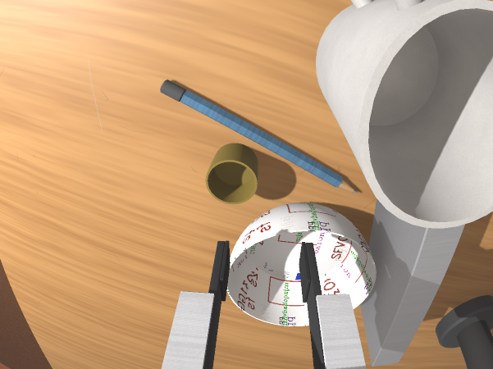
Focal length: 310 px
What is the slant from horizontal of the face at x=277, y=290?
68 degrees.
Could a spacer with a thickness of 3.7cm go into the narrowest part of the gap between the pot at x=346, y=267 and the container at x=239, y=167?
No.
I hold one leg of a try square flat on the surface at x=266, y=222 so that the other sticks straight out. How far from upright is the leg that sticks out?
82 degrees.
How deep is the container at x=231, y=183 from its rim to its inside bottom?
2.0cm.
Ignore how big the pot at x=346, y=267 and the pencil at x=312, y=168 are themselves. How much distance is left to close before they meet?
1.6cm.
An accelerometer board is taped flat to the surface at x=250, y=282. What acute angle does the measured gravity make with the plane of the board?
18 degrees.
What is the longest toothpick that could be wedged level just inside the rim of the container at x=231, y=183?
2.9cm.
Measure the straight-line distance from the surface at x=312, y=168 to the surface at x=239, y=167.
4.8cm.
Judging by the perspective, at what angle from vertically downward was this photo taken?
32 degrees.
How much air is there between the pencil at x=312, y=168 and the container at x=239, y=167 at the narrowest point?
0.7cm.
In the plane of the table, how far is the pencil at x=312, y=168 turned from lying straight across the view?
29 degrees.
